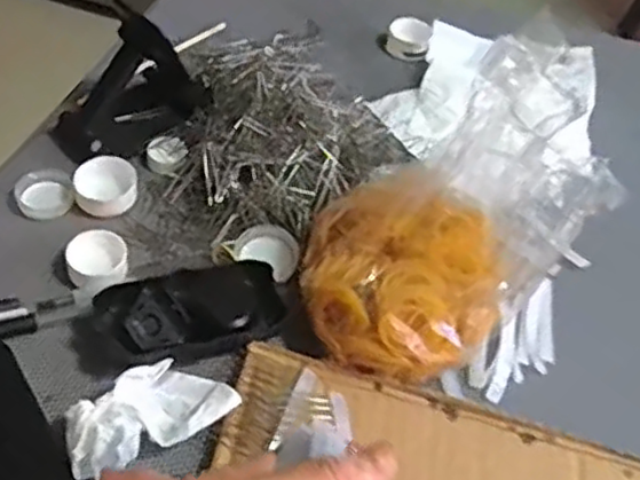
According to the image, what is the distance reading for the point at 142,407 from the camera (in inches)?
16.09

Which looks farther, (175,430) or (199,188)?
(199,188)

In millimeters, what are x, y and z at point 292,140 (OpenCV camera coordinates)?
(-21, -68, 530)

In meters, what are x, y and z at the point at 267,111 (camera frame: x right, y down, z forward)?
(-0.039, -0.091, 0.547)

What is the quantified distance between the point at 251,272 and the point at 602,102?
400 millimetres

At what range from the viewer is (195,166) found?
0.540m

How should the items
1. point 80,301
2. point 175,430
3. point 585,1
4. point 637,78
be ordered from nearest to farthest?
point 175,430 < point 80,301 < point 637,78 < point 585,1

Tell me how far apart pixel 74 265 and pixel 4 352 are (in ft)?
0.229

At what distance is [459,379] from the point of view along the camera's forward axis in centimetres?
47.6

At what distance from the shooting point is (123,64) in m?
0.545

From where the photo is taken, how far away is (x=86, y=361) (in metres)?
0.442

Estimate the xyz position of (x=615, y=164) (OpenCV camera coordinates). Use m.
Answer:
(0.245, -0.066, 0.720)

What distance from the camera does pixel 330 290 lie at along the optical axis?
45.6 cm

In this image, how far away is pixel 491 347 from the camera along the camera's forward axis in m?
0.488

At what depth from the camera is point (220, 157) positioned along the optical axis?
51.5 centimetres

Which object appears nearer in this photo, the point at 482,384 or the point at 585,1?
the point at 482,384

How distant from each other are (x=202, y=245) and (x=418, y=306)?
15.5cm

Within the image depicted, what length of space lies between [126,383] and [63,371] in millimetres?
50

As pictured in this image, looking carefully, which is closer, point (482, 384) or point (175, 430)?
point (175, 430)

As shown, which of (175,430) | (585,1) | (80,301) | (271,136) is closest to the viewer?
(175,430)

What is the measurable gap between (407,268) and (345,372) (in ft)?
0.226

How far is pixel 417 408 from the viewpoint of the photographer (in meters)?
0.448

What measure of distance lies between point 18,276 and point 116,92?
0.162 m
